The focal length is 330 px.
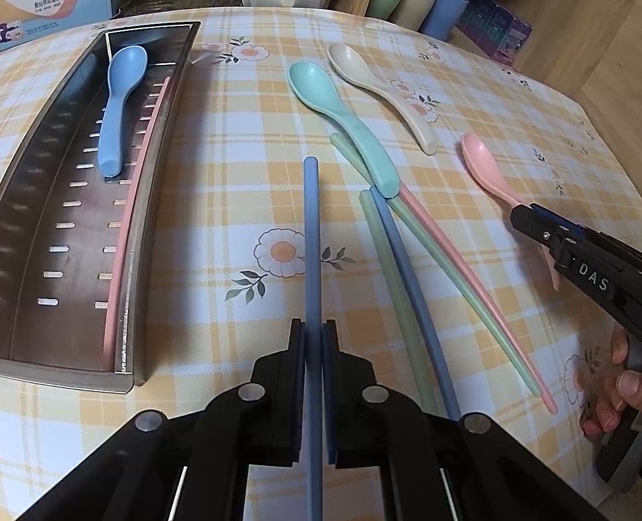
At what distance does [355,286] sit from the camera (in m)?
0.178

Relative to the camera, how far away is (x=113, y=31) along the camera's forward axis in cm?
20.0

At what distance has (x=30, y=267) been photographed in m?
0.135

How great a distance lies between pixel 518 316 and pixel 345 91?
0.768 ft

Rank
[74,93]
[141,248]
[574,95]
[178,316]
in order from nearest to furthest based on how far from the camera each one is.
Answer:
[141,248] < [178,316] < [74,93] < [574,95]

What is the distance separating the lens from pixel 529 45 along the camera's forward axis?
0.487 metres

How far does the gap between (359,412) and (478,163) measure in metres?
0.240

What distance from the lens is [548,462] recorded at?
0.477 ft

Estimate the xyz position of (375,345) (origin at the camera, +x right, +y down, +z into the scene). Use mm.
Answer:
(28, 43, 164)

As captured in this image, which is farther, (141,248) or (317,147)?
(317,147)

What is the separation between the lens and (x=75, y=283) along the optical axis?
140 millimetres

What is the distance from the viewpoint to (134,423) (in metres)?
0.064

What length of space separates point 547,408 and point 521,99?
0.442 meters

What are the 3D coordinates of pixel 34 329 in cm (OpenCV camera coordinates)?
(-14.7, 3.8, 12.2)

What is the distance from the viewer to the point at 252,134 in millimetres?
219

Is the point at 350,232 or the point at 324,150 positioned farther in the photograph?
the point at 324,150

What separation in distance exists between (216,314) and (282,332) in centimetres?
3.3

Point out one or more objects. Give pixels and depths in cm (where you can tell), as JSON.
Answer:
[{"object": "mint spoon", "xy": [341, 121], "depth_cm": 21.8}, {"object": "blue chopstick", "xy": [310, 230], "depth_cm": 16.9}, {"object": "steel tray", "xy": [5, 272]}, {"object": "cream spoon", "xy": [392, 96], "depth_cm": 25.2}, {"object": "checked tablecloth", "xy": [228, 186], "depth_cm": 19.2}]
